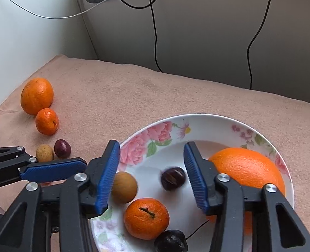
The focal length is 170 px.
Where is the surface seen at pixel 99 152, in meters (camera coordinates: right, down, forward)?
(-0.068, 0.034, 0.198)

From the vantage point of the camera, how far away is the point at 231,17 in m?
0.253

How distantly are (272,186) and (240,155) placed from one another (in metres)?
0.039

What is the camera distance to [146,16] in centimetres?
33.5

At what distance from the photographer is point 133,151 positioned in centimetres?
16.5

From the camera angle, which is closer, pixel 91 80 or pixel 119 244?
pixel 119 244

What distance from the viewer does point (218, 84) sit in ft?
0.802

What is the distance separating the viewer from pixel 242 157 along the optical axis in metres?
0.103

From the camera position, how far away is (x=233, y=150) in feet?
0.374

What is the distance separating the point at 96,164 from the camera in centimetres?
9.0

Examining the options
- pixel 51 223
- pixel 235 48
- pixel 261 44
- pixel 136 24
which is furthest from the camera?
pixel 136 24

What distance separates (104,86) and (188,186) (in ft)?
0.686

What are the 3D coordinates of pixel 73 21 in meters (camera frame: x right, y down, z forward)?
(-0.258, -0.315, 0.404)

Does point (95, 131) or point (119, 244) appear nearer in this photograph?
point (119, 244)

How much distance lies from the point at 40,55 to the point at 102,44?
0.210 m

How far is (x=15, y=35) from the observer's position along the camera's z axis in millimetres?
261

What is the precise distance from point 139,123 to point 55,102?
181mm
